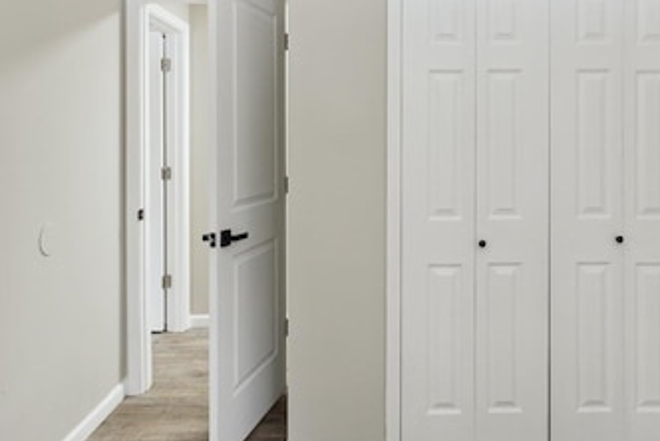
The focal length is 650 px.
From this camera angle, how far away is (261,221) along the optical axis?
308cm

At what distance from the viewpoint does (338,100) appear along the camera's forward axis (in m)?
2.56

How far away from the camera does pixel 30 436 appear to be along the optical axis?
257 cm

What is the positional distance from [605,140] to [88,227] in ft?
7.43

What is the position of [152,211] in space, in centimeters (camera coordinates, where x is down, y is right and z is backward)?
(-7, -116, -441)

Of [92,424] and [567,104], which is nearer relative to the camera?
[567,104]

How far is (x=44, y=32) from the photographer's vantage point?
2571 mm

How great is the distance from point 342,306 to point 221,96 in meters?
0.96

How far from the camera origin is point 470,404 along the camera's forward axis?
2.64 metres

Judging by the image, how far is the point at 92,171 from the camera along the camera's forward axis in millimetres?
3060

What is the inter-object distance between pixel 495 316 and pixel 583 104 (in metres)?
0.92

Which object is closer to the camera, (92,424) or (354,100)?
(354,100)

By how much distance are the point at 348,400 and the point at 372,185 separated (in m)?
0.86

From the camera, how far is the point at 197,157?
4.65 m

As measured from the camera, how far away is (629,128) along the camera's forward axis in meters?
2.48

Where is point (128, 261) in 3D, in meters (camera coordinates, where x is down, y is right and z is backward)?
(0.20, -1.02, -3.46)

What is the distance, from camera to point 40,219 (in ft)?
8.45

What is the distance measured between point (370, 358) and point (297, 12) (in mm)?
1405

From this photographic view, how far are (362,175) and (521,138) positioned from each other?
0.65 meters

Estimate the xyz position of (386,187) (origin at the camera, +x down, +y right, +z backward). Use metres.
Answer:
(-0.13, 0.23, -2.58)
